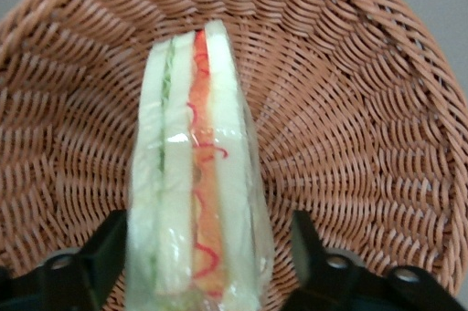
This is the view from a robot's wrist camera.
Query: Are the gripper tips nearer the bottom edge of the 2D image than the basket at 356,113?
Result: Yes.
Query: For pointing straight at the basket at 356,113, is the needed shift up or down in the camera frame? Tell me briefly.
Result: Should be up.
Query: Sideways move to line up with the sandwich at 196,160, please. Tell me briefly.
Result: Probably 0.6 centimetres left.
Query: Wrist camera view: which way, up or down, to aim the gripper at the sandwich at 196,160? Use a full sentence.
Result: It has to go up to point at the sandwich at 196,160.
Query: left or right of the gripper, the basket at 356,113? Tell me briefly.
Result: Right for the basket at 356,113.
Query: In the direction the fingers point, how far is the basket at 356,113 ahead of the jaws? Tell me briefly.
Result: About 7.5 centimetres, forward only.
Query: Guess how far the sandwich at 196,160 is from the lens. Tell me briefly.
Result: That's 14.6 centimetres.
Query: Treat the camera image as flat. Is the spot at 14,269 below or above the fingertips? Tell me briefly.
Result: In the camera image, the spot at 14,269 is below the fingertips.
